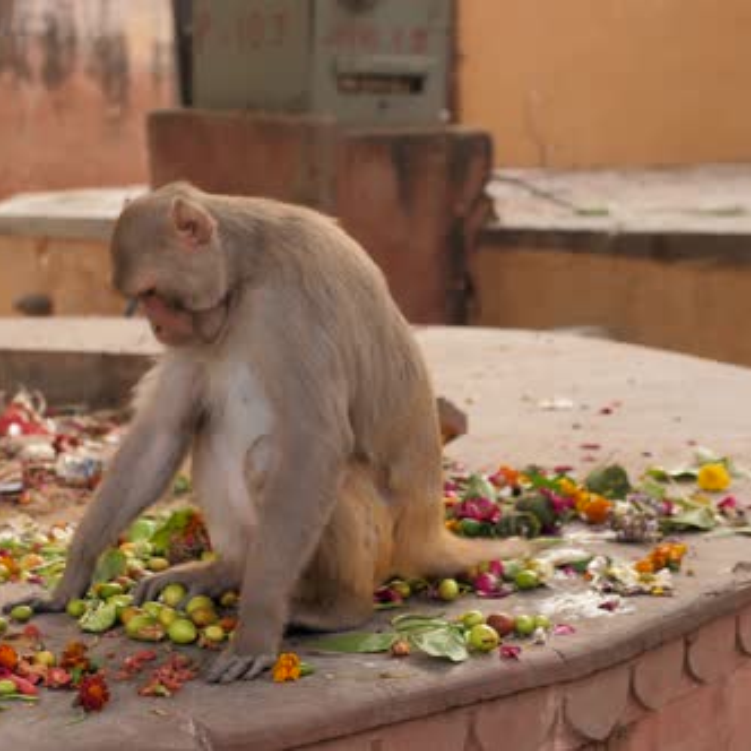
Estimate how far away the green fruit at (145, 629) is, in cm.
384.8
